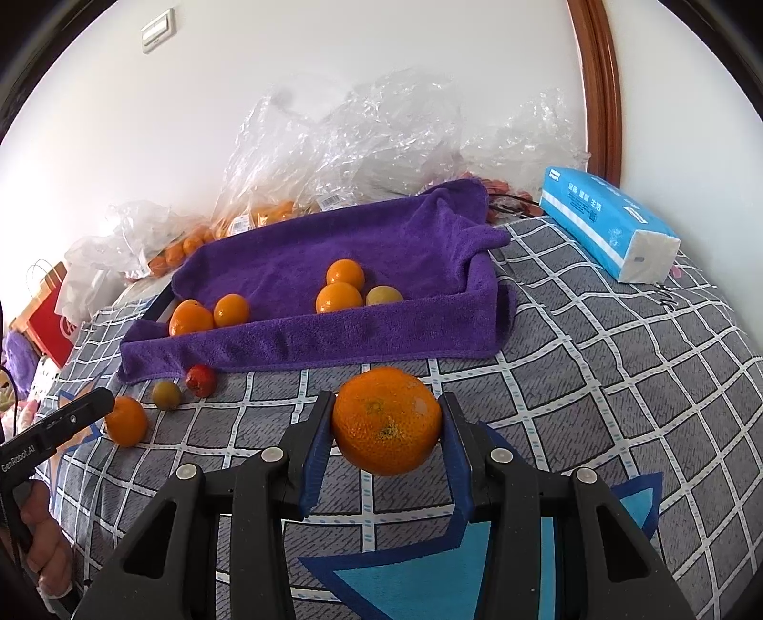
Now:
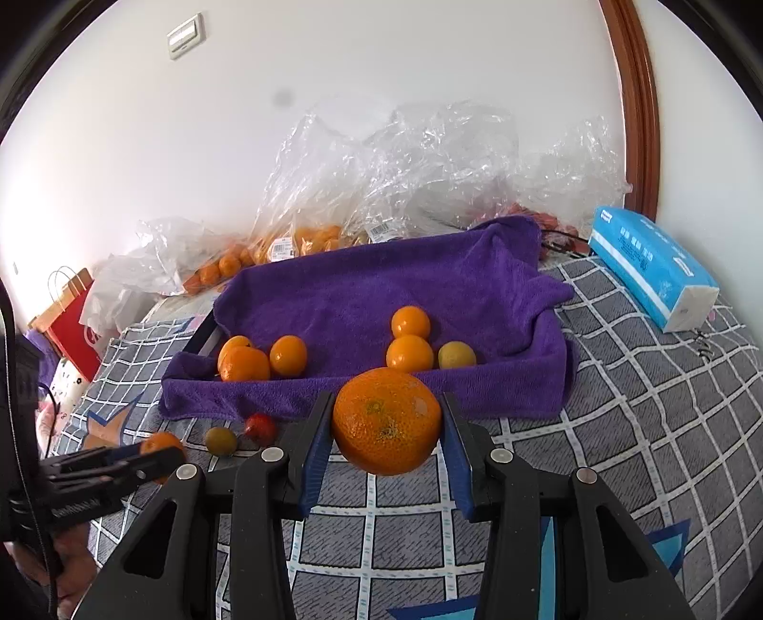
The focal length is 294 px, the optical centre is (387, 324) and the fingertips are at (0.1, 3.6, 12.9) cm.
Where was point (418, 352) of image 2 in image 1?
[347, 298]
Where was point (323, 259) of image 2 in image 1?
[274, 229]
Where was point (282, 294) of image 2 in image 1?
[237, 265]
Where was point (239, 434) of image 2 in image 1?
[184, 389]
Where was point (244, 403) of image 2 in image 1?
[187, 356]
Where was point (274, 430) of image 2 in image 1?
[213, 381]
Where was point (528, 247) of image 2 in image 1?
[475, 209]
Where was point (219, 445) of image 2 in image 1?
[163, 398]
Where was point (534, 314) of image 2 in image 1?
[466, 258]
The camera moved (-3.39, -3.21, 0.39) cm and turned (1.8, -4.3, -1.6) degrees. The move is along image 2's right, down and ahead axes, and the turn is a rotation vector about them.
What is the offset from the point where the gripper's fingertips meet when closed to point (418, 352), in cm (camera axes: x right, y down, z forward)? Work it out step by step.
In image 1: (347, 298)
Lens distortion: small
Without the rotation = (347, 298) rotated by (-1.8, 4.3, 1.6) degrees = (370, 307)
Parallax in x = 370 - 418 = -48 px
Pixels from centre = 370 - 387 = -17 px
Depth = (focal length × move right - pixels from centre × move ahead) / parallax = (294 × (-3.39) - (-17) × 0.39) / (-48) = (-996.66 - (-6.63)) / (-48) = -990.03 / (-48) = 20.6 cm
Right of the camera = (x - centre x) × depth / focal length = (418 - 387) × 20.6 / 294 = 2.2 cm
Down from the camera = (y - centre y) × depth / focal length = (352 - 324) × 20.6 / 294 = 2.0 cm
Offset = (right, down, depth) - fingertips = (2.2, 2.0, 20.6) - (0.1, 3.6, 12.9) = (2.1, -1.6, 7.7) cm
Would the fingertips close on that exact spot? no
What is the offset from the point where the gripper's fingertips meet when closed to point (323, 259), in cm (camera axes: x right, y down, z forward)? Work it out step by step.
In image 1: (274, 229)
Lens distortion: too large to triangulate
Depth by eye ≈ 34.5 cm
Right of the camera ≈ -7.8 cm
Down from the camera ≈ -7.9 cm
Offset = (right, down, depth) - fingertips = (-7.8, -7.9, 34.5) - (0.1, 3.6, 12.9) = (-7.9, -11.5, 21.6) cm
Would the fingertips close on that exact spot? no
